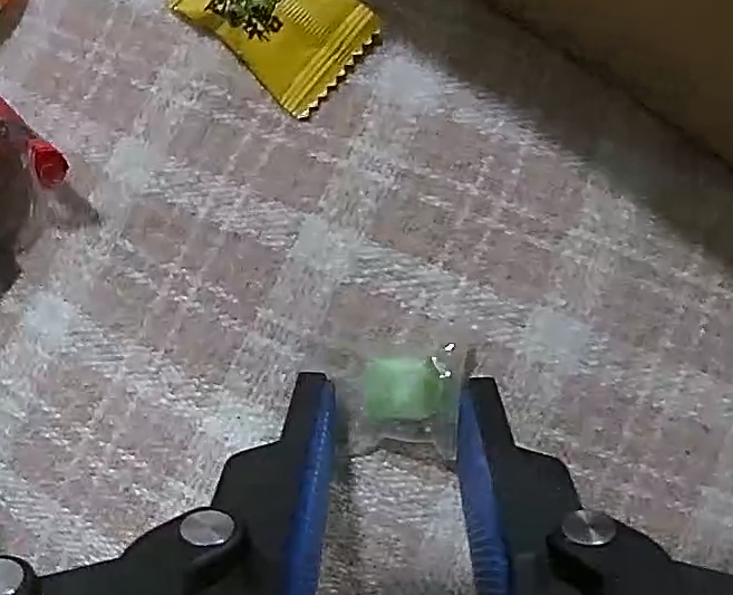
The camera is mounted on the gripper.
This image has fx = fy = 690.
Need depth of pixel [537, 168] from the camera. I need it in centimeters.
Looks like 13.5 cm.
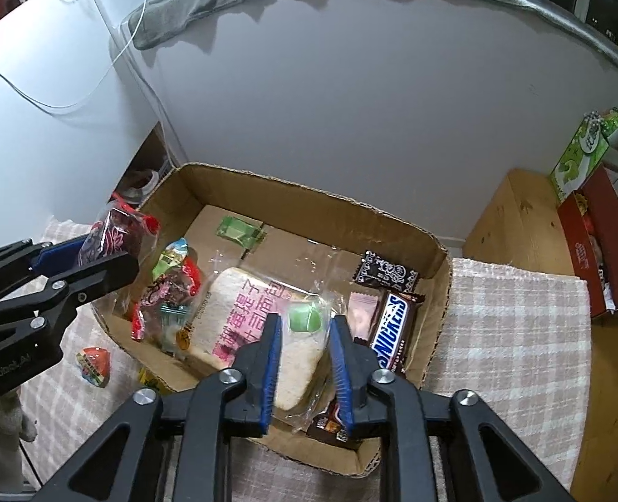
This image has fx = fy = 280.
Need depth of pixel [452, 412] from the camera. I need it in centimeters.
Looks like 6.2 cm.
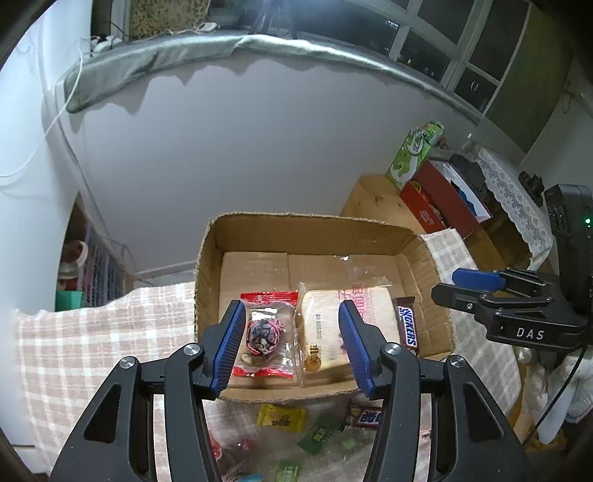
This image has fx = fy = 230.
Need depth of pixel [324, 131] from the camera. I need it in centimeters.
Looks like 60.5 cm.
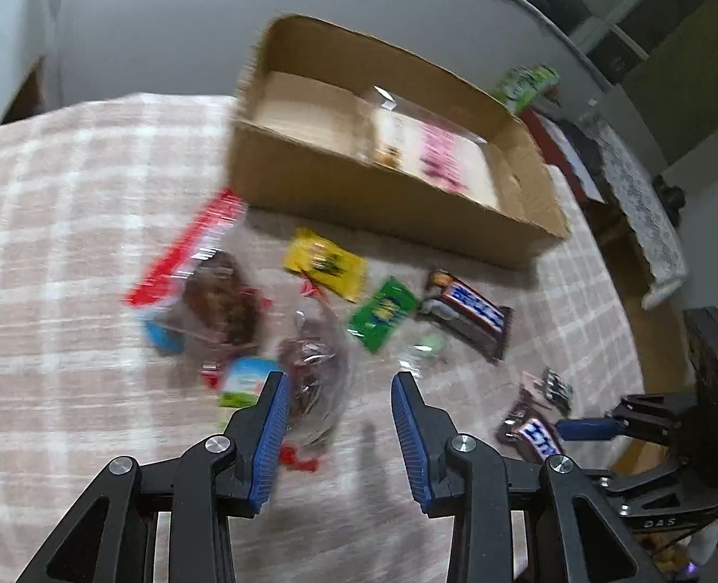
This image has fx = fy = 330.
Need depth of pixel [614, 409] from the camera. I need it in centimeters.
Looks like 19.0 cm.
